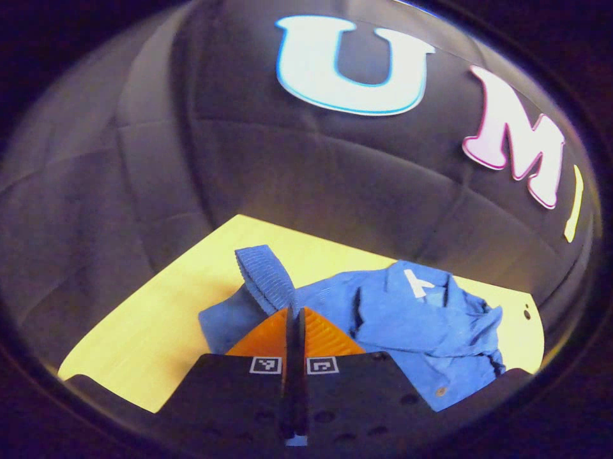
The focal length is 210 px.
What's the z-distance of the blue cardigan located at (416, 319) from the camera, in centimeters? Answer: Around 28.4 centimeters.
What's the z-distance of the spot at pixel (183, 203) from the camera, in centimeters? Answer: Around 54.1 centimeters.
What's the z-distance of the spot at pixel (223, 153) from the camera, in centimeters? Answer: Around 42.1 centimeters.
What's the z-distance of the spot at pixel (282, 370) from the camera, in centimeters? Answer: Around 6.6 centimeters.
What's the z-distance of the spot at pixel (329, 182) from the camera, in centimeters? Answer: Around 40.3 centimeters.
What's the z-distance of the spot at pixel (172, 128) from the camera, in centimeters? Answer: Around 38.9 centimeters.
